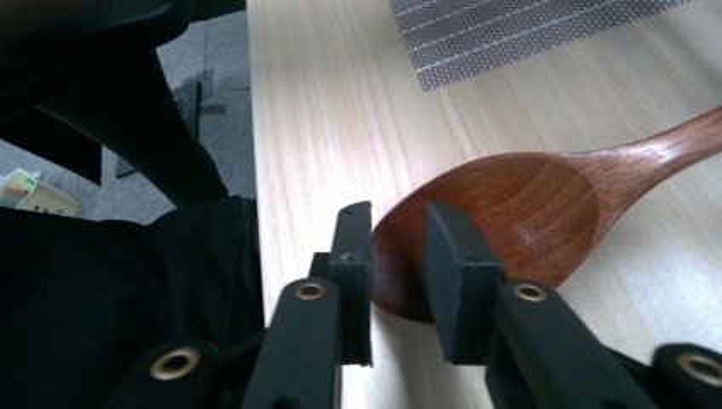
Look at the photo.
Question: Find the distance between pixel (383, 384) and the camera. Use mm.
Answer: 106 mm

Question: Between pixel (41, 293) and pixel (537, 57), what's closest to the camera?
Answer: pixel (537, 57)

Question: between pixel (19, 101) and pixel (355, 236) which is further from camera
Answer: pixel (19, 101)

